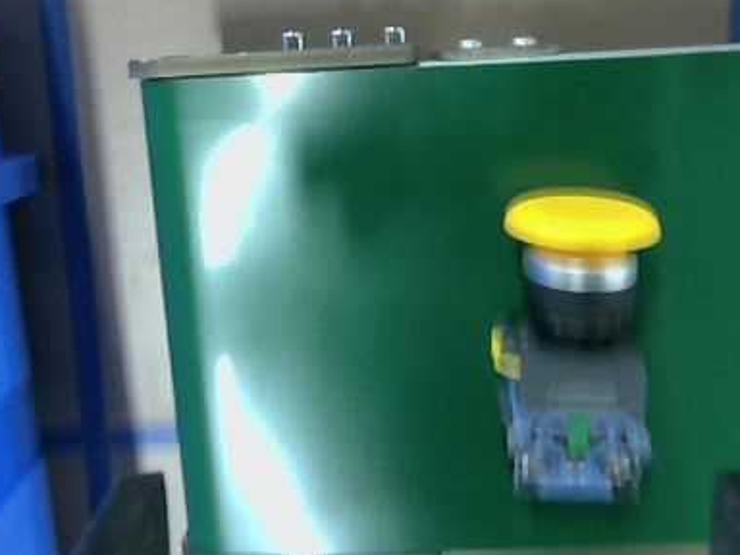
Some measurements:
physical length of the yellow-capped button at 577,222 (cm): 4.2
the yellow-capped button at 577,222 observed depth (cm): 24.6
